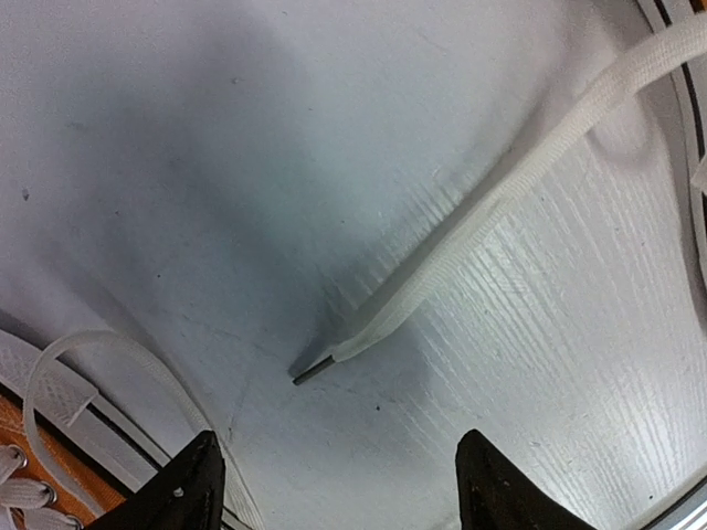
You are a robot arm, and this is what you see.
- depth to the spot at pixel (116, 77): 9.7 cm
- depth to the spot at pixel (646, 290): 10.3 cm
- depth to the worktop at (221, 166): 10.2 cm
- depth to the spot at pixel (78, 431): 10.3 cm
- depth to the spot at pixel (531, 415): 11.6 cm
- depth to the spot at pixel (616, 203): 9.8 cm
